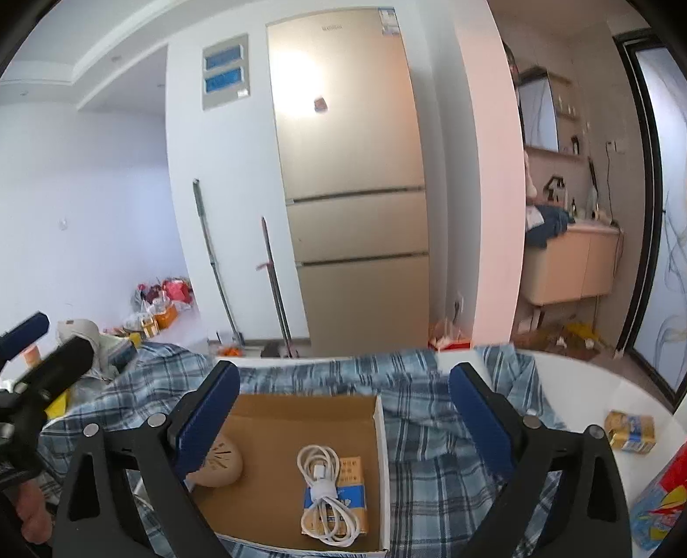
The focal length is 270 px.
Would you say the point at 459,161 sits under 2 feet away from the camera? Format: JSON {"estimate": false}
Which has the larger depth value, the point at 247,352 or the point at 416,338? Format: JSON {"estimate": "point at 247,352"}
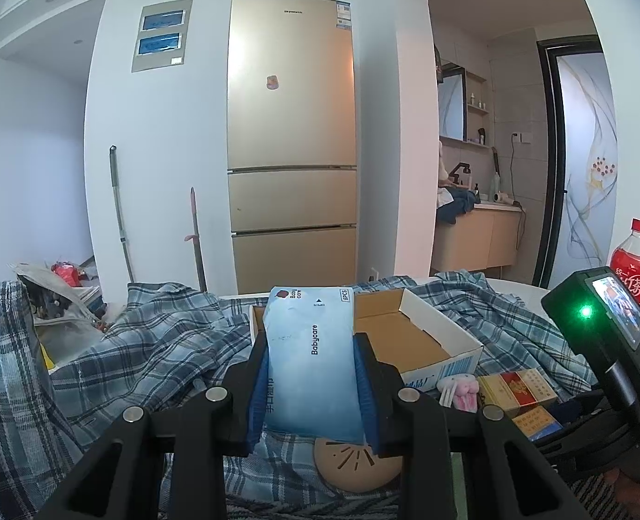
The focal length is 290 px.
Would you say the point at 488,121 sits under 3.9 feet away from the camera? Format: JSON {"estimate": false}
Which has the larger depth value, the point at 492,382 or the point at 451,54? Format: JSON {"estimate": "point at 451,54"}
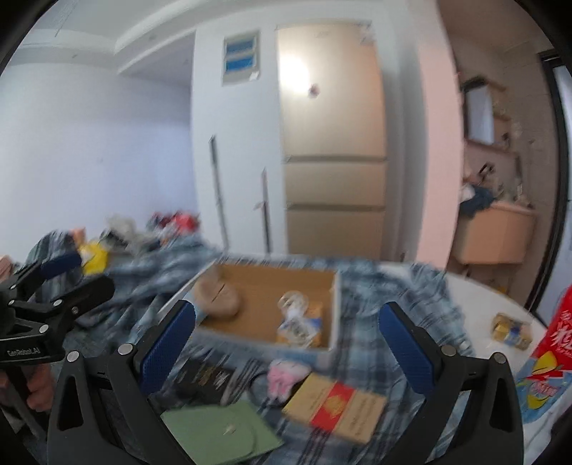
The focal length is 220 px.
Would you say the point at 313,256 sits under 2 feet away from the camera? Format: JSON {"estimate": false}
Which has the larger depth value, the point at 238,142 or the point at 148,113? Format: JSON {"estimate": "point at 148,113"}
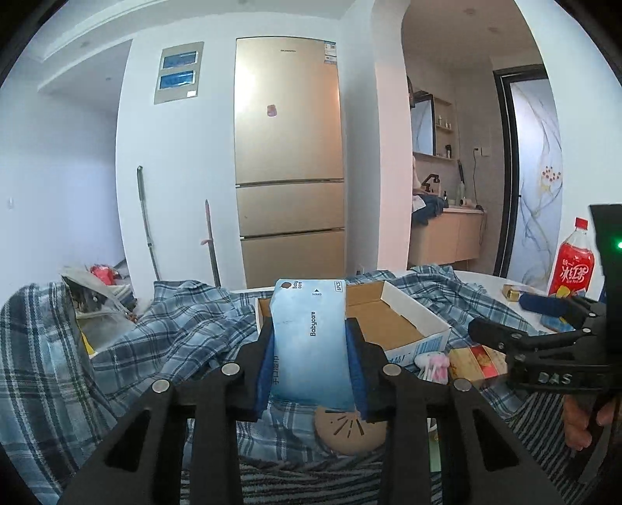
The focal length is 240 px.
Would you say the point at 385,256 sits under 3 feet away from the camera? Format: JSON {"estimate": false}
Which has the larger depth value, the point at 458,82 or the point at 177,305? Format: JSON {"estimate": "point at 458,82"}
